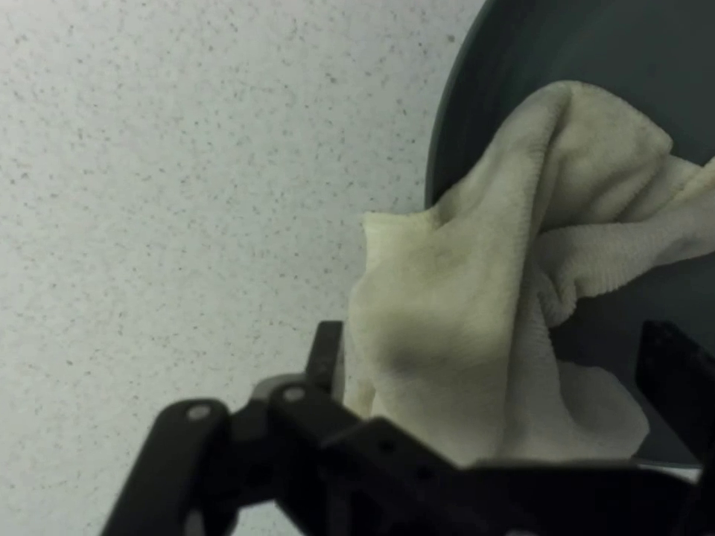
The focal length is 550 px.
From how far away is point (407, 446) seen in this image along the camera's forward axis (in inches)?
3.61

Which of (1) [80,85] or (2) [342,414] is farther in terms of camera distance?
(1) [80,85]

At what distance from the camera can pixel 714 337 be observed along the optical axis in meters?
0.245

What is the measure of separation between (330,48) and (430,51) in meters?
0.040

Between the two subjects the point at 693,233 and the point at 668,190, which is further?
the point at 668,190

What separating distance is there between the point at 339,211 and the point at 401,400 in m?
0.098

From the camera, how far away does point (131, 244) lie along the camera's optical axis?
250mm

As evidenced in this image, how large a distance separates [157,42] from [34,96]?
0.057 m

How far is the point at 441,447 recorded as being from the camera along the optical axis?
17.2 centimetres

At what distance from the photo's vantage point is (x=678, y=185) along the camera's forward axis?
216mm

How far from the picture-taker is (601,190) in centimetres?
20.3

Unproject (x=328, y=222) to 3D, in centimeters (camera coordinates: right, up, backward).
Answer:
(-1.3, 2.0, -24.2)

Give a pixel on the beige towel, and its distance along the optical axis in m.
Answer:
[455, 298], 0.171 m

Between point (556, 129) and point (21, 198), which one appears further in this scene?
point (21, 198)

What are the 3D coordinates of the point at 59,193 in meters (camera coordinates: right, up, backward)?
(-0.129, 0.032, -0.243)

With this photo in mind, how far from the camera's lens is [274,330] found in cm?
26.3

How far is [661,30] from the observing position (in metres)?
0.202

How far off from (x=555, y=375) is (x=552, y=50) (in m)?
0.122
